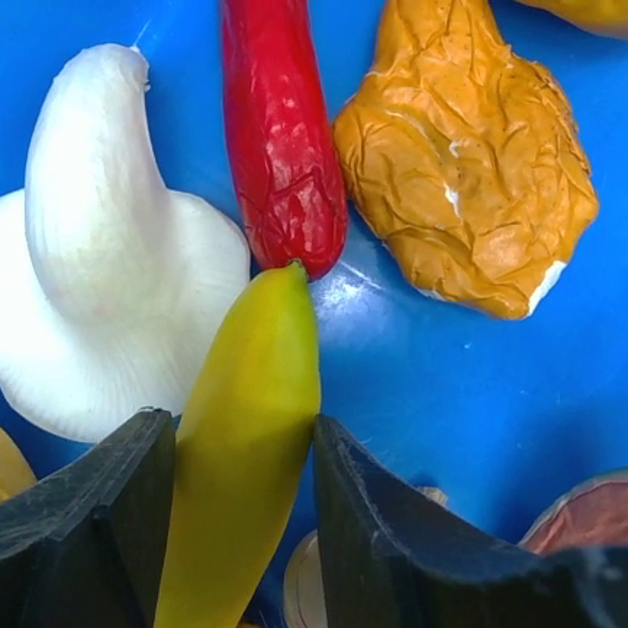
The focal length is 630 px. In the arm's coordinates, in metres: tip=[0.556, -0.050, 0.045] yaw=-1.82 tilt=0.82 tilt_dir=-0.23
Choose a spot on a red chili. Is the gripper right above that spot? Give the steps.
Red chili: at (280, 137)
Spot straight below the gripper: (241, 425)
Offset right in the image ≈ 0.008 m
Offset up in the image ≈ 0.068 m
Image right, in the arm's axes = (cos(yaw), sin(yaw)) = (cos(-1.82), sin(-1.82)) = (-0.247, -0.969)
Image up, in the arm's axes = (-sin(yaw), cos(yaw)) = (0.969, -0.247)
Move = offset right · image right + offset up · image up = 0.008 · (-0.247, -0.969) + 0.068 · (0.969, -0.247) = (0.064, -0.025) m
Goal = tip + move = (0.556, -0.050) + (0.064, -0.025) = (0.620, -0.075) m
Length of the move = √(0.064² + (-0.025)²) = 0.069 m
Lined up (within 0.02 m)? 0.069 ≥ 0.02, so no
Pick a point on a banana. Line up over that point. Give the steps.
Banana: at (254, 399)
Spot straight below the gripper: (241, 425)
Offset right in the image ≈ 0.003 m
Offset up in the image ≈ 0.008 m
Image right, in the arm's axes = (cos(yaw), sin(yaw)) = (cos(-1.82), sin(-1.82)) = (-0.247, -0.969)
Image up, in the arm's axes = (-sin(yaw), cos(yaw)) = (0.969, -0.247)
Move = offset right · image right + offset up · image up = 0.003 · (-0.247, -0.969) + 0.008 · (0.969, -0.247) = (0.007, -0.005) m
Goal = tip + move = (0.556, -0.050) + (0.007, -0.005) = (0.563, -0.055) m
Length of the move = √(0.007² + (-0.005)²) = 0.009 m
Lined up already (within 0.02 m)? 0.009 < 0.02, so yes
